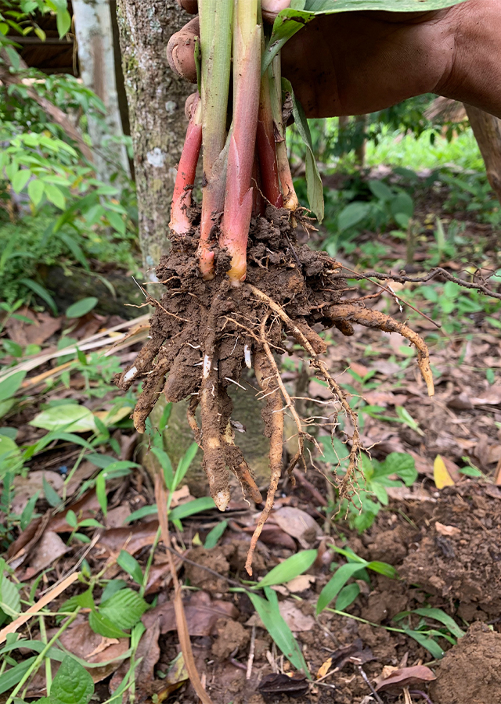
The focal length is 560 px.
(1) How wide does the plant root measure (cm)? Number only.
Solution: 20.4
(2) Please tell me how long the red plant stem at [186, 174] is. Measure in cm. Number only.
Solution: 10.3
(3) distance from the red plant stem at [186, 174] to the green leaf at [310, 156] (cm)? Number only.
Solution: 10.1
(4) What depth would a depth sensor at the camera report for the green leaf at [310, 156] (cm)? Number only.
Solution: 44.4
